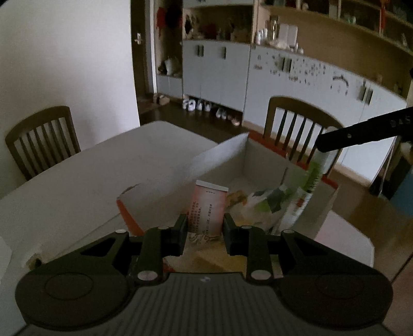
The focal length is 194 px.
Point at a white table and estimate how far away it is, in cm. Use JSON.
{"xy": [77, 181], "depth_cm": 40.8}
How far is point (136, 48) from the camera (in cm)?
241.0
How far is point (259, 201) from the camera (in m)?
0.310
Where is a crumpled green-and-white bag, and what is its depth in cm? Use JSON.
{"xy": [269, 204], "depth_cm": 31.0}
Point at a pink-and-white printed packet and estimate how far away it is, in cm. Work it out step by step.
Pixel: (208, 208)
Opposite edges: (189, 208), (223, 214)
Apparent size = sqrt((223 - 189)**2 + (214 - 208)**2) = 35 px
Actual size ~ 2.8 cm
Depth = focal length * actual size / apparent size = 194 * 2.8 / 35 = 15.5 cm
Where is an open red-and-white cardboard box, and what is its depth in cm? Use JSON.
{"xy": [164, 192], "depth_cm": 29.6}
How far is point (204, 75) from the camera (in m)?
2.194
